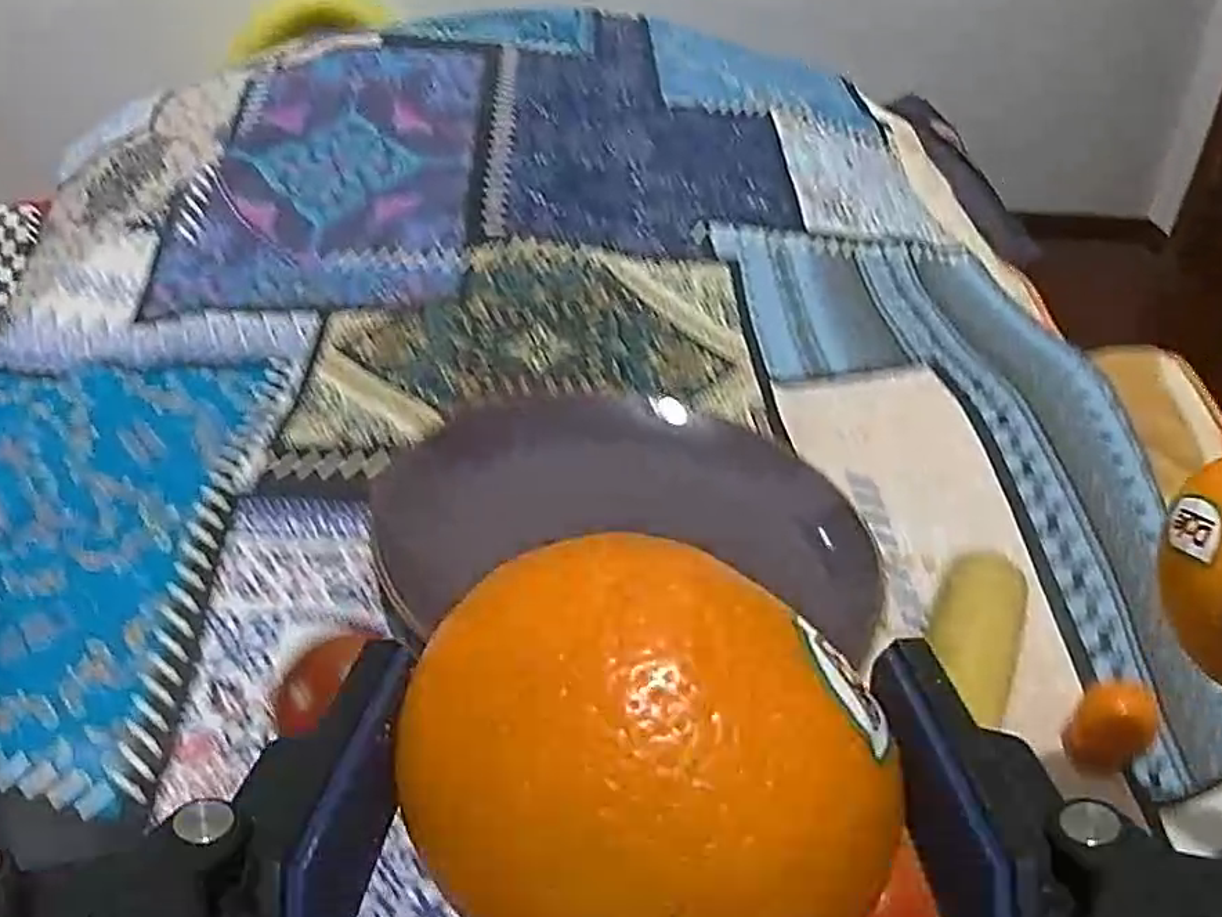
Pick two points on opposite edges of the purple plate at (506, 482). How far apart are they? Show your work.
Actual span ≈ 19.9 cm
Edge pixels: (370, 507), (870, 537)
Span in pixels = √((870 − 370)² + (537 − 507)²) = 501 px
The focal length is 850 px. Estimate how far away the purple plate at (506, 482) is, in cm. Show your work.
Distance from the camera = focal length × actual span / span in pixels = 850 × 19.9 / 501 = 33.8 cm
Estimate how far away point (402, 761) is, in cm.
9.1
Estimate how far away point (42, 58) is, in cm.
104.5
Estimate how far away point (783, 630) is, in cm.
9.4
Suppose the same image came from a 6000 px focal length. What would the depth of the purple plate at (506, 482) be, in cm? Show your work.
Distance from the camera = focal length × actual span / span in pixels = 6000 × 19.9 / 501 = 238.3 cm
